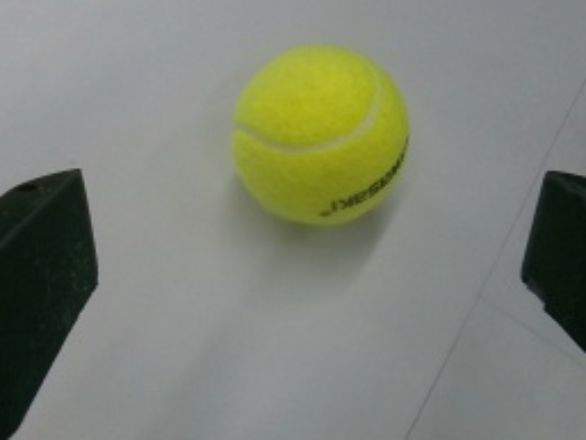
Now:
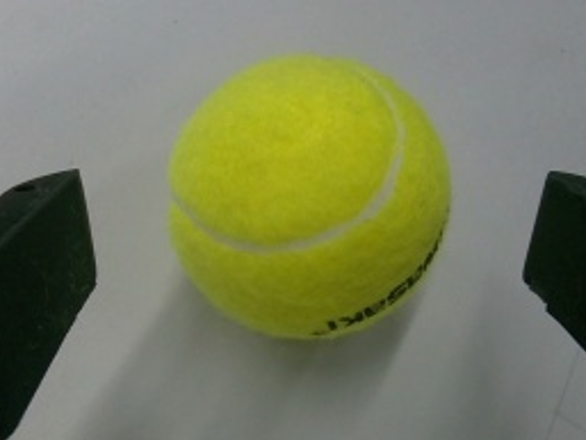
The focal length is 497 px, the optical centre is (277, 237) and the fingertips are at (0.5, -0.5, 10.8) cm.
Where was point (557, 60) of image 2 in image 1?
[498, 70]
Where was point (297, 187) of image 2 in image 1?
[319, 114]
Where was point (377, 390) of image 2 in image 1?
[355, 282]
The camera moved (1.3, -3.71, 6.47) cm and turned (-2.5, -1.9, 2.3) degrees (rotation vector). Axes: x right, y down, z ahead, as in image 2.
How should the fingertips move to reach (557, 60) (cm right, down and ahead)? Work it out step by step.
Match in image 1: (498, 70)
Lens distortion: small
Corrected for the turn = (498, 70) rotated by (2.5, 1.9, -2.3) degrees = (514, 33)
Shift in x = 514 - 557 = -43 px
Pixels from centre = 514 - 277 = 237 px
Depth = (focal length * move right - pixels from centre * move ahead) / shift = (497 * 1.3 - 237 * 6.47) / (-43) = (646.1 - 1533.39) / (-43) = -887.29 / (-43) = 20.6 cm
Right of the camera = (x - centre x) * depth / focal length = (557 - 277) * 20.6 / 497 = 11.6 cm
Down from the camera = (y - centre y) * depth / focal length = (60 - 237) * 20.6 / 497 = -7.3 cm
From the fingertips = (right, down, depth) - fingertips = (11.6, -7.3, 20.6) - (0.5, -0.5, 10.8) = (11.1, -6.8, 9.8) cm
Between the fingers? no
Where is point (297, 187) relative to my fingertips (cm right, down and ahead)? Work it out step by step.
Match in image 1: (319, 114)
Lens distortion: small
Corrected for the turn = (319, 114) rotated by (2.5, 1.9, -2.3) degrees = (331, 88)
Shift in y = 88 - 187 = -99 px
Pixels from centre = 88 - 237 = -149 px
Depth = (focal length * move down - pixels from centre * move ahead) / shift = (497 * (-3.71) - (-149) * 6.47) / (-99) = (-1843.87 - (-964.03)) / (-99) = -879.84 / (-99) = 8.9 cm
Right of the camera = (x - centre x) * depth / focal length = (297 - 277) * 8.9 / 497 = 0.4 cm
Down from the camera = (y - centre y) * depth / focal length = (187 - 237) * 8.9 / 497 = -0.9 cm
From the fingertips = (right, down, depth) - fingertips = (0.4, -0.9, 8.9) - (0.5, -0.5, 10.8) = (-0.1, -0.4, -1.9) cm
Between the fingers? yes
